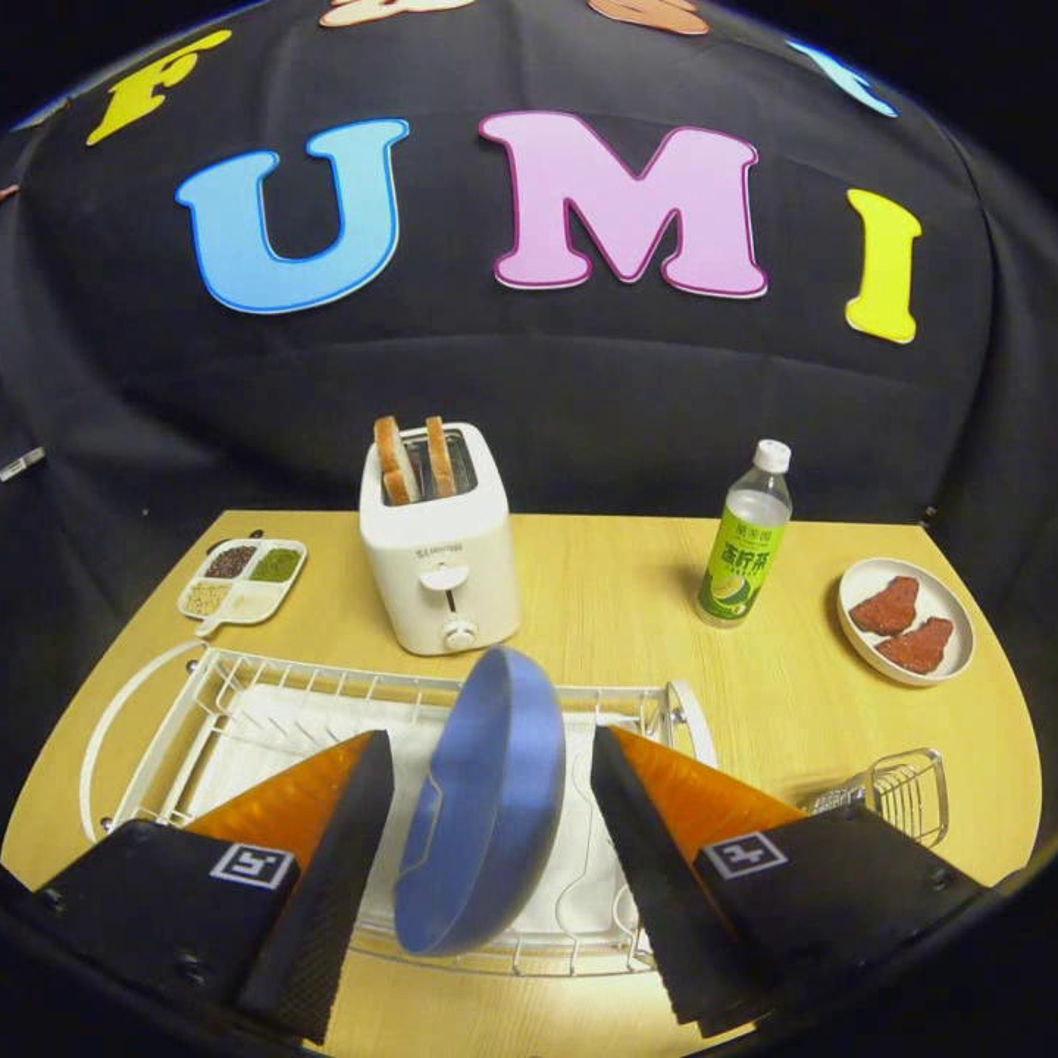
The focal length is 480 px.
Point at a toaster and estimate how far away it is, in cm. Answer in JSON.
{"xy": [437, 541], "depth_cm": 34.6}
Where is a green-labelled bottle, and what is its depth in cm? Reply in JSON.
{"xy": [756, 512], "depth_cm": 35.7}
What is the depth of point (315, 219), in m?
0.388
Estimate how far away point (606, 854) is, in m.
0.267
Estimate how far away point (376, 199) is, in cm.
37.6
